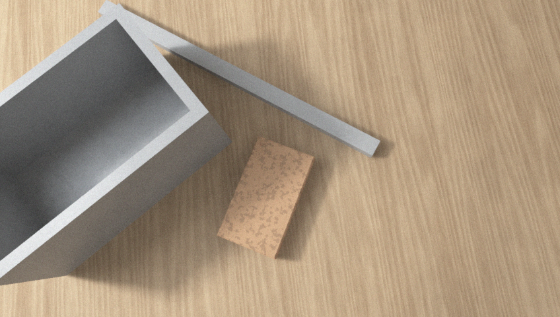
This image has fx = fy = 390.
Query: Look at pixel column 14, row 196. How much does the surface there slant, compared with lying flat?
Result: about 90°
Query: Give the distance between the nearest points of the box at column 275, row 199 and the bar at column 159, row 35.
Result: about 20 mm
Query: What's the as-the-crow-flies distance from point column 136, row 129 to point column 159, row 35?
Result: about 72 mm
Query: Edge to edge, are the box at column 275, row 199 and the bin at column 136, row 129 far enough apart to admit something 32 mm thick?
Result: no
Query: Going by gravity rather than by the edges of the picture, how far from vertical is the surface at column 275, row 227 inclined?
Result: about 90°
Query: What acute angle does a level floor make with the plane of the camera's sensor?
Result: about 13°
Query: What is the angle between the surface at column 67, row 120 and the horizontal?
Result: about 90°
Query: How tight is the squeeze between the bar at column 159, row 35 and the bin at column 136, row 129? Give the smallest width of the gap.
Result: about 5 mm
